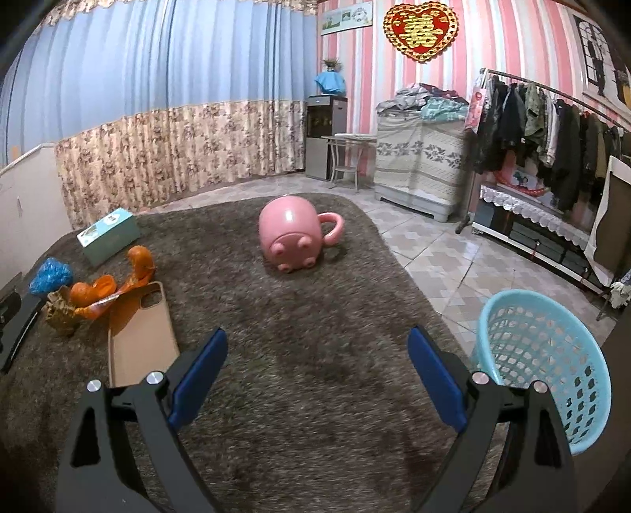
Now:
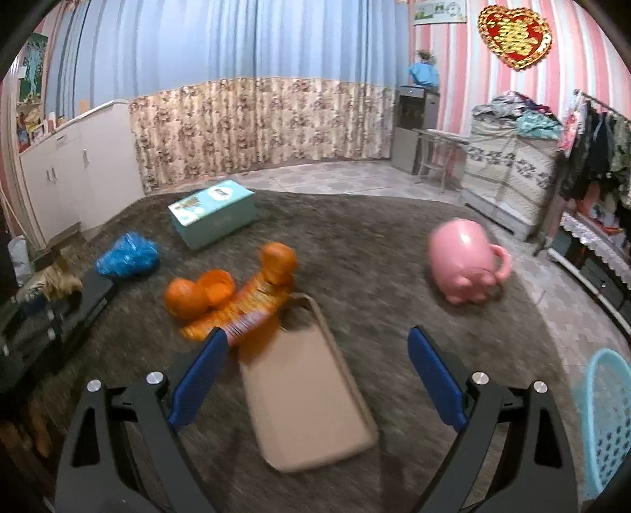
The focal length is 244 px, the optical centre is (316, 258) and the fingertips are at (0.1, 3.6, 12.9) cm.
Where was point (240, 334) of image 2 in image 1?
[103, 307]
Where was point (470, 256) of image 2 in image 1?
[287, 224]
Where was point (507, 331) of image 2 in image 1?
[342, 286]
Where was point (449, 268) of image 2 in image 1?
[268, 239]
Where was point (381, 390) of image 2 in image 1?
[197, 340]
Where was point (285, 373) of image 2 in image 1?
[135, 335]
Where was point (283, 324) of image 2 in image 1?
[142, 305]
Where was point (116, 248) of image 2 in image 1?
[40, 270]
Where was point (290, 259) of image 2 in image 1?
[143, 254]
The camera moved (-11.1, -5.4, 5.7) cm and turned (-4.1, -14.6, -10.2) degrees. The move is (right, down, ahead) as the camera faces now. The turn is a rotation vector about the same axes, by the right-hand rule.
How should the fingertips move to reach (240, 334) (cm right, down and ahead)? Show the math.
Match in image 1: (103, 307)
Lens distortion: large, but it mostly cancels out here
With the camera's turn undone = (103, 307) rotated by (4.1, 14.6, 10.2) degrees = (192, 256)
Disparity in y = 256 - 334 = -78 px
Pixels from centre = 256 - 258 = -2 px
Depth = (focal length × move down - pixels from centre × move ahead) / disparity = (244 × (-5.4) - (-2) × 5.7) / (-78) = (-1317.6 - (-11.4)) / (-78) = -1306.2 / (-78) = 16.7 cm
Right of the camera ≈ -5.6 cm
Down from the camera ≈ 5.6 cm
Offset = (right, down, depth) - fingertips = (-5.6, 5.6, 16.7) - (0.1, 3.6, 12.9) = (-5.7, 2.0, 3.8) cm
Between the fingers? no
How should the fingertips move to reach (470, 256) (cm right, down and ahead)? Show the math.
Match in image 1: (287, 224)
Lens distortion: too large to triangulate
Depth by eye ≈ 20.4 cm
Right of the camera ≈ 15.1 cm
Down from the camera ≈ -0.2 cm
Offset = (right, down, depth) - fingertips = (15.1, -0.2, 20.4) - (0.1, 3.6, 12.9) = (15.0, -3.8, 7.5) cm
Between the fingers? no
